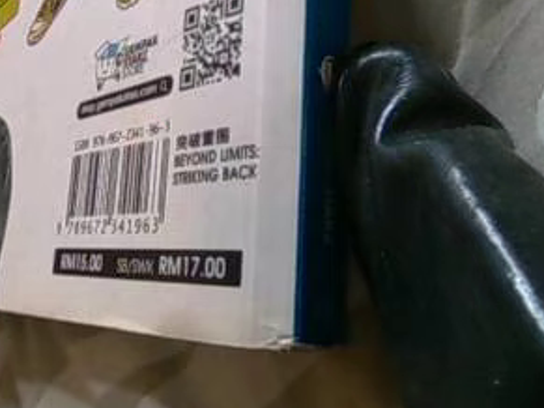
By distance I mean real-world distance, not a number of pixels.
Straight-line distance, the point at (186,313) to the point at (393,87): five centimetres.
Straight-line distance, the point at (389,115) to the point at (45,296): nine centimetres.
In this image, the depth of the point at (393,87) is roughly nine centimetres.
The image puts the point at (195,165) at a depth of eleven centimetres.
